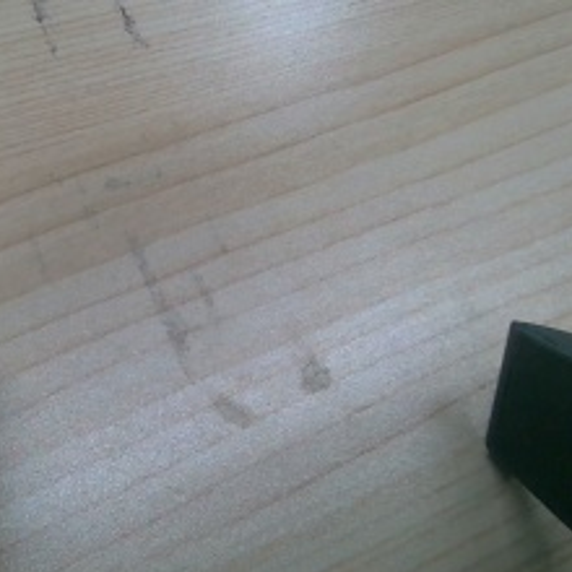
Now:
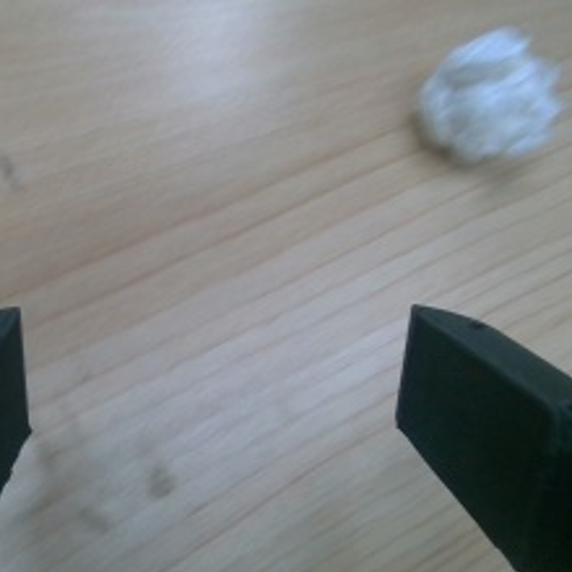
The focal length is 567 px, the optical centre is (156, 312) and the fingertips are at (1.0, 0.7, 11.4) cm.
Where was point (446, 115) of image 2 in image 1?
out of view
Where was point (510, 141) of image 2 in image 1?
out of view
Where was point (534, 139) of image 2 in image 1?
out of view
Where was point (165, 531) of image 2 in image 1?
[320, 431]
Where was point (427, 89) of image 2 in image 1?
out of view
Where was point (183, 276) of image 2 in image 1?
[338, 147]
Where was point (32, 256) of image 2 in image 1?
[157, 114]
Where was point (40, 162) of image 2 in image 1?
[165, 15]
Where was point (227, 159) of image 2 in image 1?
[388, 23]
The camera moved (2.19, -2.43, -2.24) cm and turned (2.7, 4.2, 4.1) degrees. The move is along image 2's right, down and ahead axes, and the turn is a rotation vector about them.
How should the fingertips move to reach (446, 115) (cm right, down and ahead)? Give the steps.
In image 1: out of view, so can't triangulate
Depth ≈ 17.0 cm
Right of the camera = (x − centre x) × depth / focal length = (446 − 156) × 17.0 / 567 = 8.7 cm
Down from the camera = (y − centre y) × depth / focal length = (115 − 312) × 17.0 / 567 = -5.9 cm
From the fingertips = (right, down, depth) − fingertips = (8.7, -5.9, 17.0) − (1.0, 0.7, 11.4) = (7.7, -6.6, 5.6) cm
Would the fingertips close on that exact spot? no
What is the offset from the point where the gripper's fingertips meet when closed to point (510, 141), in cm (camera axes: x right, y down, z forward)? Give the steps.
In image 1: out of view, so can't triangulate
Depth ≈ 16.5 cm
Right of the camera = (x − centre x) × depth / focal length = (510 − 156) × 16.5 / 567 = 10.3 cm
Down from the camera = (y − centre y) × depth / focal length = (141 − 312) × 16.5 / 567 = -5.0 cm
From the fingertips = (right, down, depth) − fingertips = (10.3, -5.0, 16.5) − (1.0, 0.7, 11.4) = (9.3, -5.7, 5.1) cm
Would the fingertips close on that exact spot? no
